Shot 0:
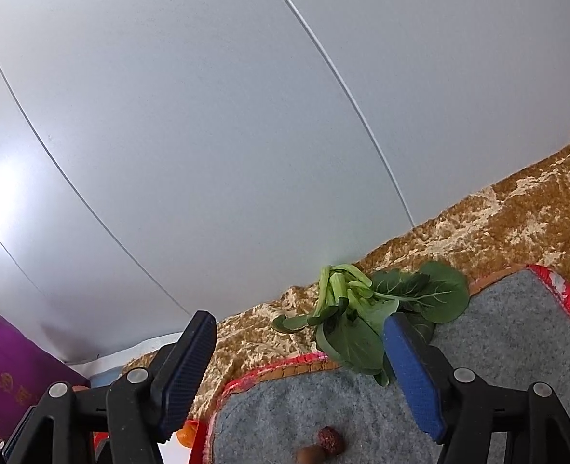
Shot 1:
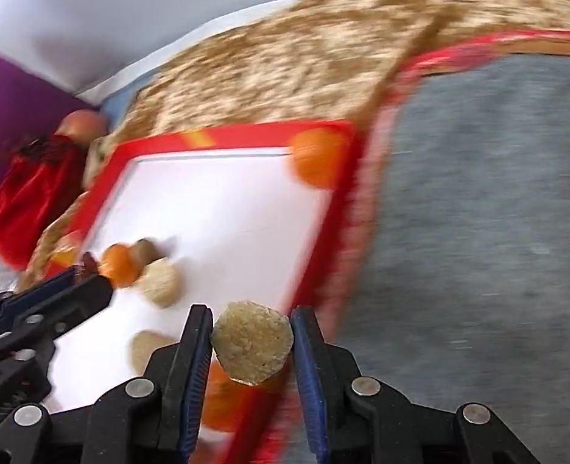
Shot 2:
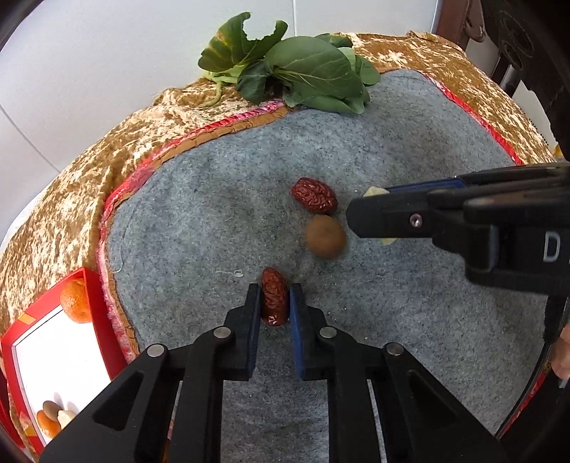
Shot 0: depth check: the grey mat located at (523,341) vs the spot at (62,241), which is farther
the spot at (62,241)
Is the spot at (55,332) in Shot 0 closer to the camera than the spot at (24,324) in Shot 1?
nope
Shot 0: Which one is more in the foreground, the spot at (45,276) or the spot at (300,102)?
the spot at (300,102)
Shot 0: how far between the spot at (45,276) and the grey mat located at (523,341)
~805 millimeters
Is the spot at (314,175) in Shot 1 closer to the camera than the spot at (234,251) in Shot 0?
yep
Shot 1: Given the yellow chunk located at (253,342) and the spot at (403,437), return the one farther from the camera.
the yellow chunk located at (253,342)
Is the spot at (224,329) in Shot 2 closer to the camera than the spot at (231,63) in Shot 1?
yep
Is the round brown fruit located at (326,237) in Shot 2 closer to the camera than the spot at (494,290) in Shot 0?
yep
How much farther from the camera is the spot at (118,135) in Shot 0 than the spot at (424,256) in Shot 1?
162 millimeters
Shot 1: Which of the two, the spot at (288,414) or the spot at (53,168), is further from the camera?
the spot at (53,168)
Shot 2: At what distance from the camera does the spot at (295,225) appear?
~136 millimeters
